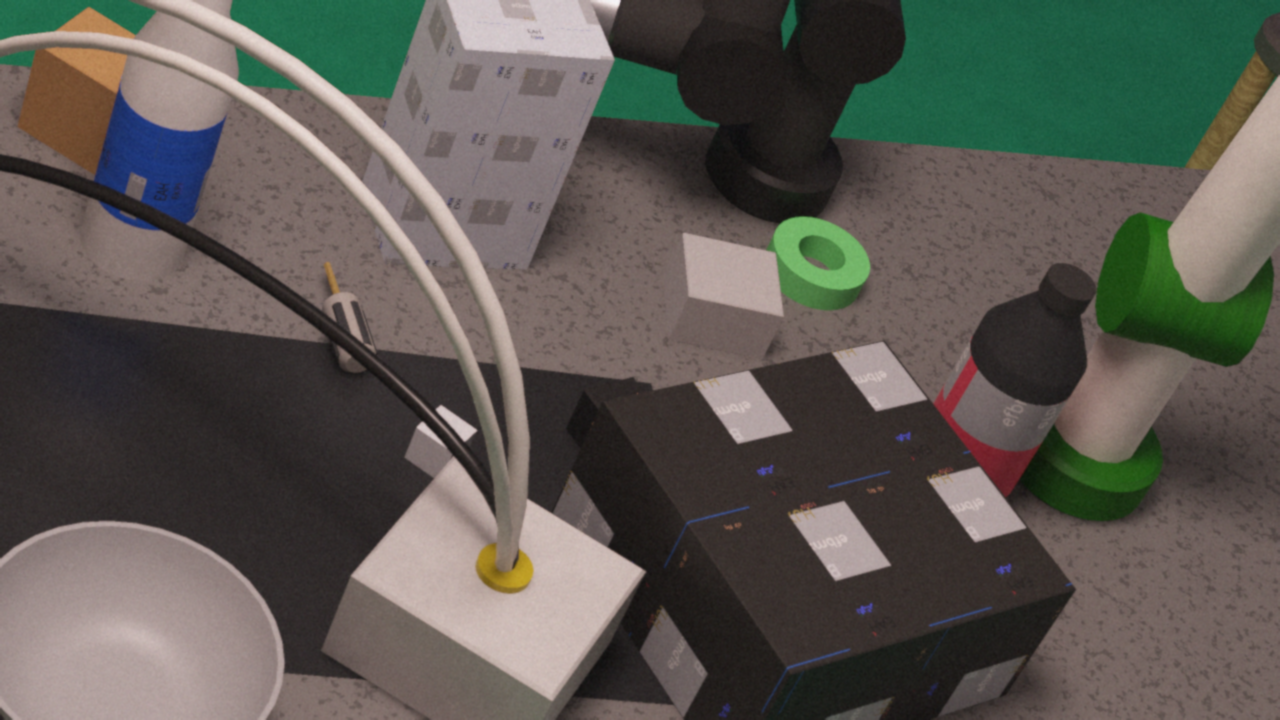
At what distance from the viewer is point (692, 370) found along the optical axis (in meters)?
1.681

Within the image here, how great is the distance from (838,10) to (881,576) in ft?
1.303

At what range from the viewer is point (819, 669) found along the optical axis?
141.1cm

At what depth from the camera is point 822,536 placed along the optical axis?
1.474 meters

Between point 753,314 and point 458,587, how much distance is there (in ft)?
1.140

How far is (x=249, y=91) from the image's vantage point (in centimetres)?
126.5

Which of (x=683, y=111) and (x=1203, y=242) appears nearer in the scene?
(x=1203, y=242)

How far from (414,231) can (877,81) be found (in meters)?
1.560

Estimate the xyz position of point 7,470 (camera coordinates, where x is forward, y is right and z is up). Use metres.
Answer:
(1.450, -0.328, -0.057)

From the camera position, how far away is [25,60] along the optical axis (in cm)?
268.5

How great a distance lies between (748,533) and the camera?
4.781 feet

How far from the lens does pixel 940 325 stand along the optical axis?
5.871 feet

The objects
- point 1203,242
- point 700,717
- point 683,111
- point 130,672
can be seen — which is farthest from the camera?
point 683,111

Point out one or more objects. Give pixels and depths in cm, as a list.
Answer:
- bottle (1019,373): 158.9 cm

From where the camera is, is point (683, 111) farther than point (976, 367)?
Yes

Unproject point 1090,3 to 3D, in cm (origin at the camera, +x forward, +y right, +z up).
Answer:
(339.8, 54.8, 43.4)

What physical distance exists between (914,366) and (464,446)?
0.429 m

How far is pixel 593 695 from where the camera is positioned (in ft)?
4.834
